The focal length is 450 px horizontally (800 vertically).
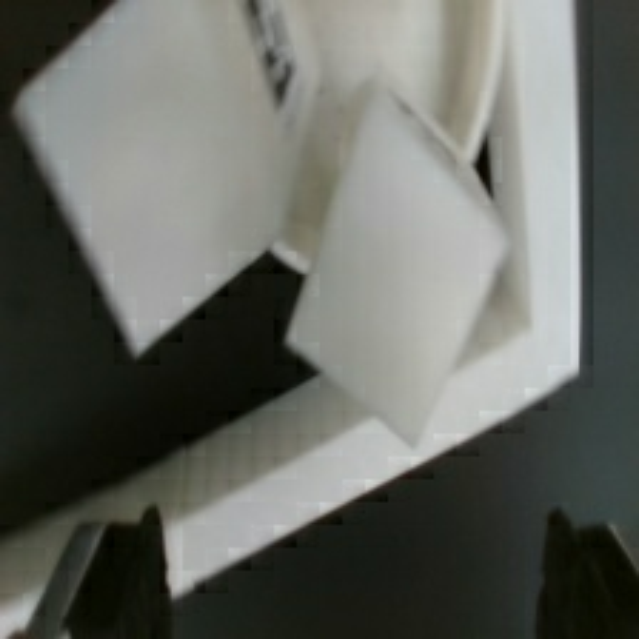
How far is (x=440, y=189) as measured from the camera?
8.9cm

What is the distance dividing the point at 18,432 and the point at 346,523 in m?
0.154

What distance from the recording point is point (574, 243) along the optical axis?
0.550 feet

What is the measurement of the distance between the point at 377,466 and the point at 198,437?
8.2 cm

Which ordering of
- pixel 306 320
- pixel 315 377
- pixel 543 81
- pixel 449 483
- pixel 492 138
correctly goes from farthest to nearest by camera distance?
pixel 449 483
pixel 315 377
pixel 492 138
pixel 543 81
pixel 306 320

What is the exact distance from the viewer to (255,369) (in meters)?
0.203

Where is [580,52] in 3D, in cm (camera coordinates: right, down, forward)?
(10.2, -5.8, 18.0)

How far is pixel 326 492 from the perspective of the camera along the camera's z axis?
188 millimetres

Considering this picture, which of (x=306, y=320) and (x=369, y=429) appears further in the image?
(x=369, y=429)

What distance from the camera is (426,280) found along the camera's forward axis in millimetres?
94

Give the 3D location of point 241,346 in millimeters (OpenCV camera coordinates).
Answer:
(-37, 8, 199)

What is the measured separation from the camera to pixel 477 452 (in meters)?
0.228

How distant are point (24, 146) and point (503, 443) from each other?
22.3cm

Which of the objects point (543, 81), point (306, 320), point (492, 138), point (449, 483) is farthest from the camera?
point (449, 483)

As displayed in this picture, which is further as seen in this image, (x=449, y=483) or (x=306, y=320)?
(x=449, y=483)

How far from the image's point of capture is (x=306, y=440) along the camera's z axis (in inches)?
7.35

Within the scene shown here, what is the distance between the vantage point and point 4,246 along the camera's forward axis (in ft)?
0.582

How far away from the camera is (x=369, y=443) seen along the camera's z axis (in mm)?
184

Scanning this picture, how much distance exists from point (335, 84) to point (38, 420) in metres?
0.153

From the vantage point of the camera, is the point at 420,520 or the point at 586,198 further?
the point at 420,520

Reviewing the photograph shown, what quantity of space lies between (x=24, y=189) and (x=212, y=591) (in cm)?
13.8

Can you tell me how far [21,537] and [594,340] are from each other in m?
0.268

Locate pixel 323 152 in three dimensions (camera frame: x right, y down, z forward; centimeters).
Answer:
(0.0, -3.4, 17.0)
